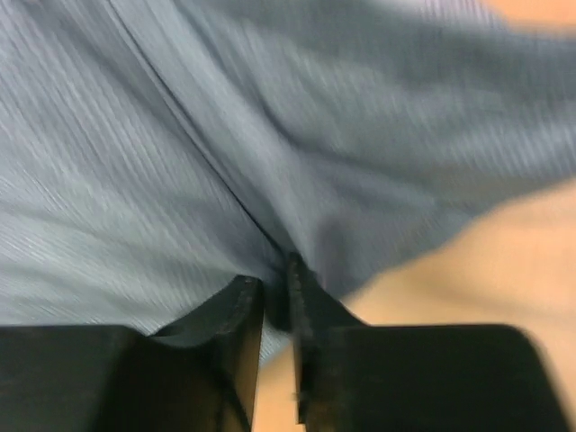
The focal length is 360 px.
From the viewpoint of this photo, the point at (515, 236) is 7.9 inches away.
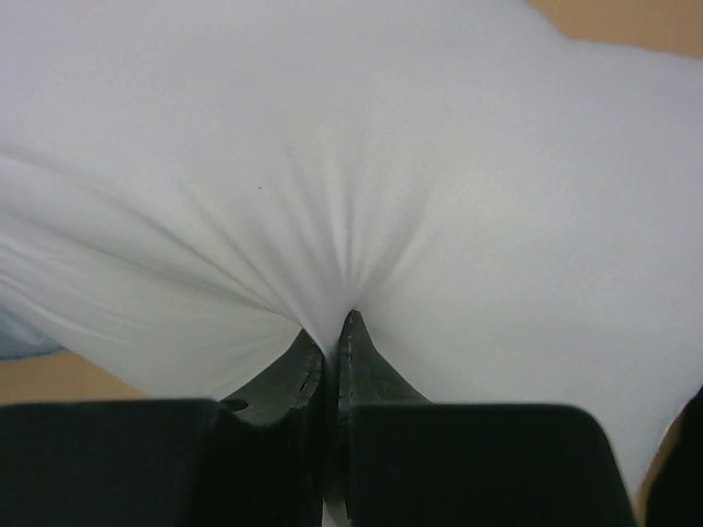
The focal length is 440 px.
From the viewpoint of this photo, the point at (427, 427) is 1.3 inches away.
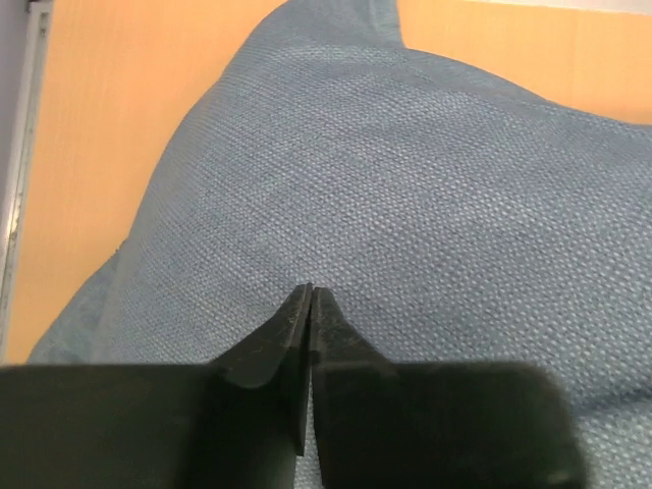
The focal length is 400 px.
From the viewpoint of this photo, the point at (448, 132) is 7.0 inches away.
